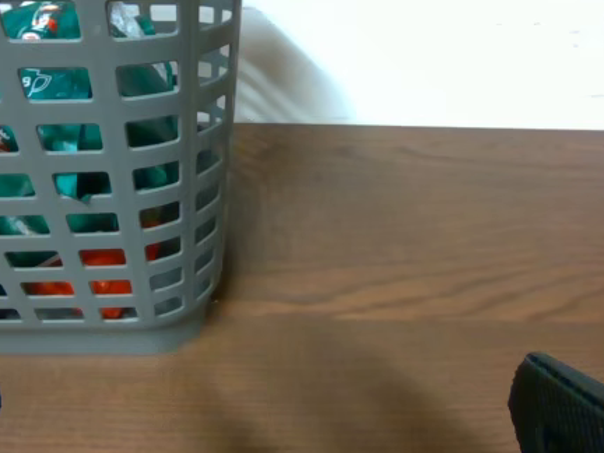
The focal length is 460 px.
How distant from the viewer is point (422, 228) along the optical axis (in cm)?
43.3

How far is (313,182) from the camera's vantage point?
0.493m

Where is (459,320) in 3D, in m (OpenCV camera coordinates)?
(0.113, 0.069, 0.340)

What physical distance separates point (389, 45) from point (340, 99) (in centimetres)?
8.8

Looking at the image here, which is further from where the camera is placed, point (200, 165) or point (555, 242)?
point (555, 242)

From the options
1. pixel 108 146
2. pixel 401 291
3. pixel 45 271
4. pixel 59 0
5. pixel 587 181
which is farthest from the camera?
pixel 587 181

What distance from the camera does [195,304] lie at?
283mm

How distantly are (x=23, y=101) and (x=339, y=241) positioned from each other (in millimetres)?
290

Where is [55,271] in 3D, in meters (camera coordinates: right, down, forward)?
(-0.128, 0.024, 0.224)

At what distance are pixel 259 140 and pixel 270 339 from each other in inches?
12.66

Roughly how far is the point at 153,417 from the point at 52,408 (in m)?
0.061

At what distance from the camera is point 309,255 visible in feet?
1.283

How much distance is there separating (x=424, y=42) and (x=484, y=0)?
0.077m

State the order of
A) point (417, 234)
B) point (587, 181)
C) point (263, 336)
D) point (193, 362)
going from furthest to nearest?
point (587, 181) > point (417, 234) > point (263, 336) > point (193, 362)

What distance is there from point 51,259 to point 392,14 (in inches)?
18.99

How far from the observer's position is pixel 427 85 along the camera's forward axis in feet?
1.975

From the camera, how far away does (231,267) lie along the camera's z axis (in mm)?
370

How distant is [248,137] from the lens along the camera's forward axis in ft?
1.886

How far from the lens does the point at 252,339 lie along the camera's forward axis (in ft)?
1.021

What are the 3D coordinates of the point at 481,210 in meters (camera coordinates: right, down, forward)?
(0.177, -0.016, 0.467)

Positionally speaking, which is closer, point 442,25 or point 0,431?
point 0,431

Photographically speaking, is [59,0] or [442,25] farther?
[442,25]

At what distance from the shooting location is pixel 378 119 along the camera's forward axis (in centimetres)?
62.5
